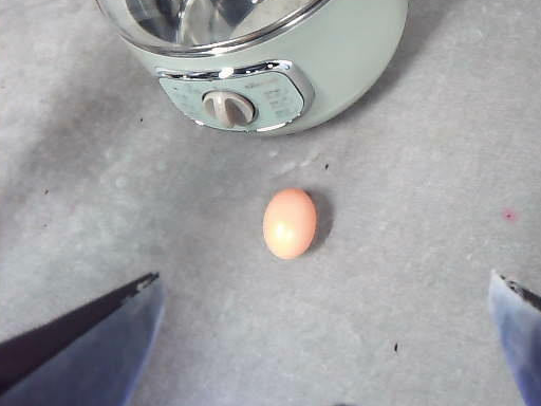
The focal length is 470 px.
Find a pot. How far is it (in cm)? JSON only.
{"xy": [261, 37], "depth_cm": 31.8}
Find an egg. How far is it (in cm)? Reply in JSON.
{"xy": [290, 221], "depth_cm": 37.4}
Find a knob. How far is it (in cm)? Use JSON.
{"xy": [234, 110], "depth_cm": 36.3}
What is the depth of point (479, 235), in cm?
37.0
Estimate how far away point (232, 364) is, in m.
0.380
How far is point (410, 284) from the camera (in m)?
0.369
